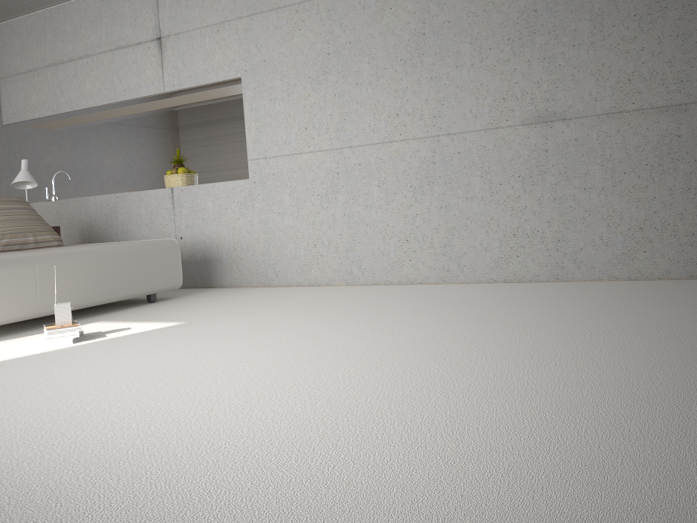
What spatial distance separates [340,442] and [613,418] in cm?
77

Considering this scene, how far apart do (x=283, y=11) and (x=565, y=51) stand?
2491 mm

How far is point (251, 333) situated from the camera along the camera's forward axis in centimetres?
373

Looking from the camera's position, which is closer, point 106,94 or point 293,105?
point 293,105

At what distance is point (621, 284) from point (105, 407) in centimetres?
348

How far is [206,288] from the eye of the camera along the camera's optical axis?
6.37m

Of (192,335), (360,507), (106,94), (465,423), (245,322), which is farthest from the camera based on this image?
(106,94)

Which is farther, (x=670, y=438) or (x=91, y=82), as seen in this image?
(x=91, y=82)

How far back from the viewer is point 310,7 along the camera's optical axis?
5589 mm

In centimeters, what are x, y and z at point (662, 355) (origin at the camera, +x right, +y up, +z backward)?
(120, -36, -256)

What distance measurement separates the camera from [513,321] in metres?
3.48

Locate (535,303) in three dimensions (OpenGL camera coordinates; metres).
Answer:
(1.12, -0.25, -4.00)

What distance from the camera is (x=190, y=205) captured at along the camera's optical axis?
252 inches

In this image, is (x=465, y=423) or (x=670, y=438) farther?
(x=465, y=423)

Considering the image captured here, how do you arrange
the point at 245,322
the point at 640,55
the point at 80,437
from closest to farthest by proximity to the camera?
1. the point at 80,437
2. the point at 245,322
3. the point at 640,55

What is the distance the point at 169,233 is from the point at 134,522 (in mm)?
5327

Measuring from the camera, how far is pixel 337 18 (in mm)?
5484

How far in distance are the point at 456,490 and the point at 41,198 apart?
888 centimetres

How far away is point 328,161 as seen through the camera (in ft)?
18.6

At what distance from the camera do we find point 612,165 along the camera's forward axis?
465cm

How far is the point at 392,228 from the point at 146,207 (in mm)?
2741

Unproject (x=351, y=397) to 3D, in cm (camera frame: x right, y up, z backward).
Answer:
(1, -47, -231)

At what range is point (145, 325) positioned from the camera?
4335mm
